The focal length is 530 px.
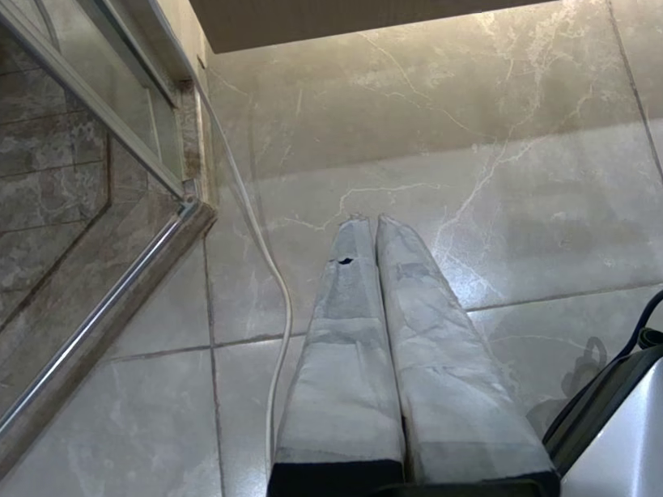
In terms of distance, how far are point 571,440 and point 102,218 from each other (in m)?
0.562

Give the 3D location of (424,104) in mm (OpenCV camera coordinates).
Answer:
(119, -190, 704)

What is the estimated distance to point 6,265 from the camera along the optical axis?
2.080ft

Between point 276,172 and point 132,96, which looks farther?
point 276,172

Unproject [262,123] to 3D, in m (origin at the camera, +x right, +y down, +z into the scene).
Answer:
(-0.098, -0.167, 0.712)

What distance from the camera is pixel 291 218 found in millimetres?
671

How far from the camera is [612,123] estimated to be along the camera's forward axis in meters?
0.678

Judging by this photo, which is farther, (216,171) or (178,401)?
(216,171)

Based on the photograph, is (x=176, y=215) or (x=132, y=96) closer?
(x=132, y=96)

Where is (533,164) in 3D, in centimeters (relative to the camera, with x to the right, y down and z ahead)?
(25.1, -10.5, 67.0)

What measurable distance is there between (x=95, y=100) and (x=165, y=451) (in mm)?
382

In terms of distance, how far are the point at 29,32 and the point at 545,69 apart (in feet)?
1.997

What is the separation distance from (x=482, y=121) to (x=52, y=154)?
1.847 feet

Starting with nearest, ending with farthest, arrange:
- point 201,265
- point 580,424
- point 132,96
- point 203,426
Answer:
point 580,424, point 132,96, point 203,426, point 201,265

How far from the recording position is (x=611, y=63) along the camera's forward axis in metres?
0.700

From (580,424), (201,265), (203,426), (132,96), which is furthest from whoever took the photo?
(201,265)

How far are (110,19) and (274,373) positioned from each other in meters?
0.410

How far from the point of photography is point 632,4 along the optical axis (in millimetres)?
720

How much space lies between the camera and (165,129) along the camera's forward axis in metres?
0.624

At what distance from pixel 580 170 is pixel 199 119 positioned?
1.616ft

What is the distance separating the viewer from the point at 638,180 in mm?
656

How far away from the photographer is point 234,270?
25.62 inches

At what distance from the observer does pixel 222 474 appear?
0.572 meters
